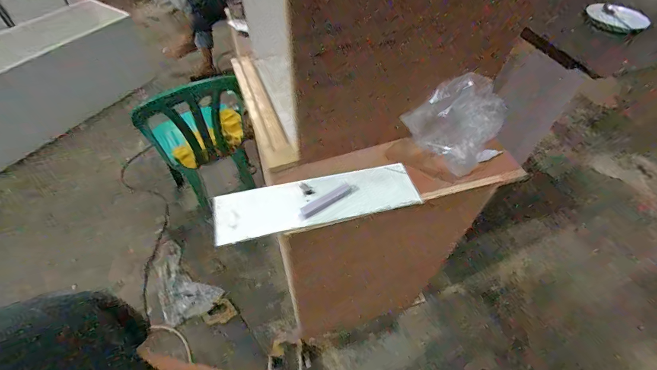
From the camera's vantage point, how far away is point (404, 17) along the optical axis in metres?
0.570

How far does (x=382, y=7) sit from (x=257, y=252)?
20.17 inches

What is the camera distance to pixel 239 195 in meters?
0.676

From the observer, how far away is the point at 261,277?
0.630 metres

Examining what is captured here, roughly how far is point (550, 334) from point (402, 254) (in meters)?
0.276

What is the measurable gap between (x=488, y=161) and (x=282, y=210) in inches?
19.86

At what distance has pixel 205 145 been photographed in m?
1.365

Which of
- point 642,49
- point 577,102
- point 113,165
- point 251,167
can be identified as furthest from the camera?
point 251,167

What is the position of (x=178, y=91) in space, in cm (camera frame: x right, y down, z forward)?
(-52.5, -32.7, 108.4)

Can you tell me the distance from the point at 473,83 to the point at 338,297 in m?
0.544

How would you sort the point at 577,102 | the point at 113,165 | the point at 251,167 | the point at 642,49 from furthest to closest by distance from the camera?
1. the point at 251,167
2. the point at 113,165
3. the point at 577,102
4. the point at 642,49

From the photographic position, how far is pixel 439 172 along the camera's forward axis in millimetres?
734

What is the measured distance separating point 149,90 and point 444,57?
0.938 m

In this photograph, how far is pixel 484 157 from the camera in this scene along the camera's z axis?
2.467 ft

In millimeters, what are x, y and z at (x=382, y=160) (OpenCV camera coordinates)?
(136, -61, 778)

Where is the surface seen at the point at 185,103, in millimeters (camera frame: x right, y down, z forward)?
(-529, -303, 1149)

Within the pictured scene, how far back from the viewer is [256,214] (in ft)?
2.134

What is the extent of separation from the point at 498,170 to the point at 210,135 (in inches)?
43.09

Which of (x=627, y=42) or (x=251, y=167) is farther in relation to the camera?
(x=251, y=167)

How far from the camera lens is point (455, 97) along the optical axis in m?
0.683

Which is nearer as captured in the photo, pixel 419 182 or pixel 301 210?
pixel 301 210

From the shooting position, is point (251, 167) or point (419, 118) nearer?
point (419, 118)

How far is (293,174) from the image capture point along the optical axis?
762mm
